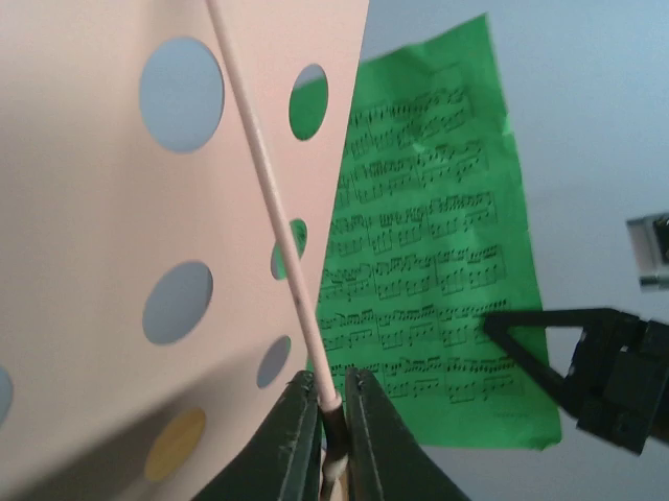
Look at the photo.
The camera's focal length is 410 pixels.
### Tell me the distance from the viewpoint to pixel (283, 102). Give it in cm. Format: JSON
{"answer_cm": 10.0}

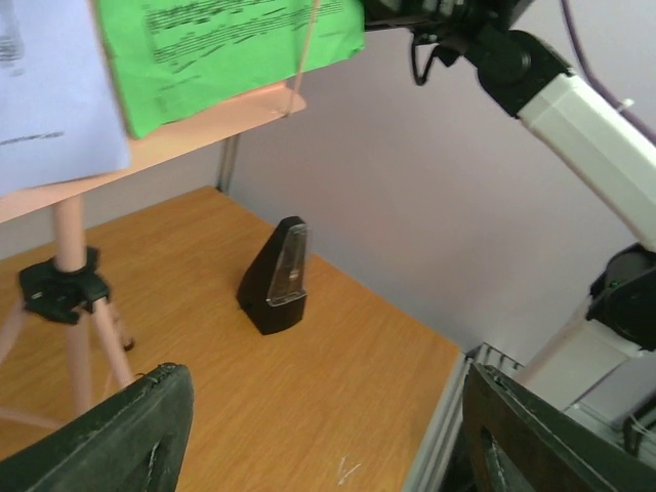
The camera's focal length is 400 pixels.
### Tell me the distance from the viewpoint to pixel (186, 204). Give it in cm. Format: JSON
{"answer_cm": 91.0}

